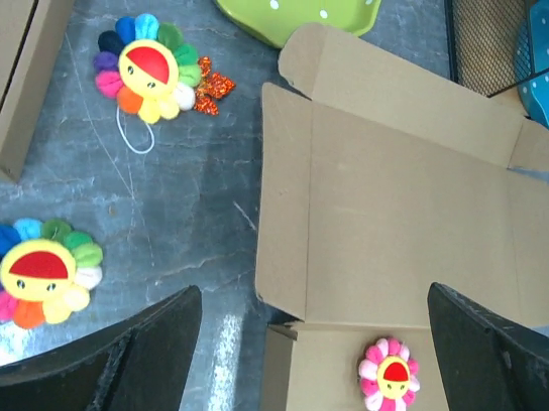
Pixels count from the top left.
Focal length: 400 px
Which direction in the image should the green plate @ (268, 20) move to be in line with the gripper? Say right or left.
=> Right
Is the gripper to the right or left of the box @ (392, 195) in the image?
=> Left
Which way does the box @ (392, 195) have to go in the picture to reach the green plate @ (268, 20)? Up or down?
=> Up
